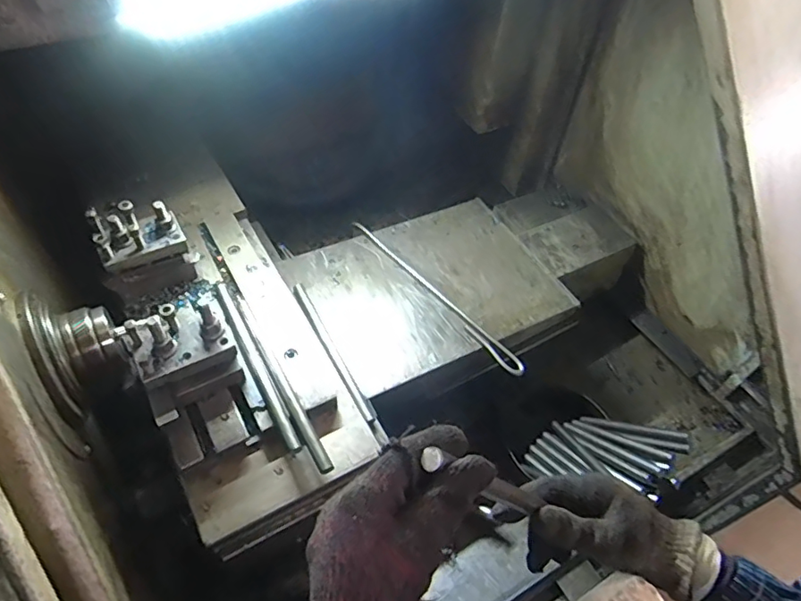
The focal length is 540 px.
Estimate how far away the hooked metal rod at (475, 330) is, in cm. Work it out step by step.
Edge pixels: (352, 225), (524, 373)
Real size ≈ 34.8 cm
Size in pixels = √((524 − 352)² + (373 − 225)²) = 227 px
Depth = focal length × real size ÷ size in pixels = 540 × 34.8 ÷ 227 = 82.8 cm
